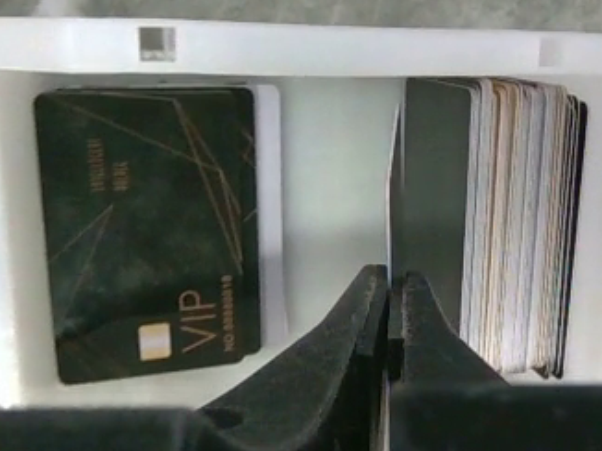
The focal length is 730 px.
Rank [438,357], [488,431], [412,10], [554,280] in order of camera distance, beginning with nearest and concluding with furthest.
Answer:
[488,431] → [438,357] → [554,280] → [412,10]

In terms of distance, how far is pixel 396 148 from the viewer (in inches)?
9.61

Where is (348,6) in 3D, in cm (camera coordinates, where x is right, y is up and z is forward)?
(1.5, 7.0, 23.1)

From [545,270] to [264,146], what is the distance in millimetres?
96

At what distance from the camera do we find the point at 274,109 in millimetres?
233

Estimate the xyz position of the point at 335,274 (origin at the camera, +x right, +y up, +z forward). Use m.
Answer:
(0.012, -0.017, 0.253)

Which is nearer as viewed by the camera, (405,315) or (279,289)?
(405,315)

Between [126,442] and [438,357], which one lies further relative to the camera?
[438,357]

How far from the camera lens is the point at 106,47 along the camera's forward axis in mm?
164

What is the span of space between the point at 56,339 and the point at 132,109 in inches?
2.76

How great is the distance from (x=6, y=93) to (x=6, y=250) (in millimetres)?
40

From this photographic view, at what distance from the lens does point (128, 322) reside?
228mm

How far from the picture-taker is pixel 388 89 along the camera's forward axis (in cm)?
24.1

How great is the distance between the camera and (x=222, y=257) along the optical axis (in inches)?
9.04

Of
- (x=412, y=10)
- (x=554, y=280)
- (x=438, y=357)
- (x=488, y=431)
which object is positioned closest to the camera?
(x=488, y=431)

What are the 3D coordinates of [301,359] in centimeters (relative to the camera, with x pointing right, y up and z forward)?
(0.0, -1.7, 9.6)

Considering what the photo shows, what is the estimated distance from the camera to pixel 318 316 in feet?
0.84

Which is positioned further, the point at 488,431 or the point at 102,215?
the point at 102,215

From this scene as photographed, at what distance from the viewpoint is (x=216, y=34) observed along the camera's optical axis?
0.16 metres

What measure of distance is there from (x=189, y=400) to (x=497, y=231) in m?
0.12

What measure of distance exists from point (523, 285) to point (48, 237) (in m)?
0.14

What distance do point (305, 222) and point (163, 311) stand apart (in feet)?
0.17

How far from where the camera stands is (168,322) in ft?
0.76
